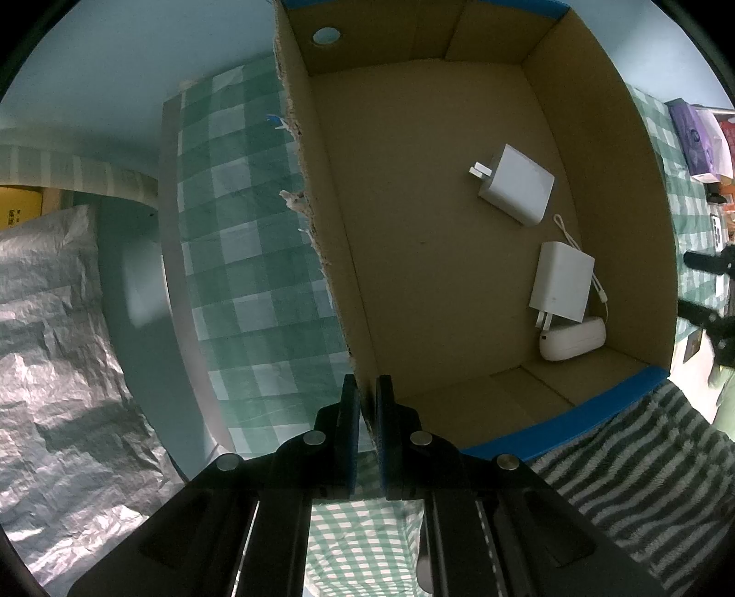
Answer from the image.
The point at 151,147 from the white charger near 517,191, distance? ~444 millimeters
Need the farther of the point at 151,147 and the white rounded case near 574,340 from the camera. the point at 151,147
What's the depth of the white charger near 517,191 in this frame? ~175 millimeters
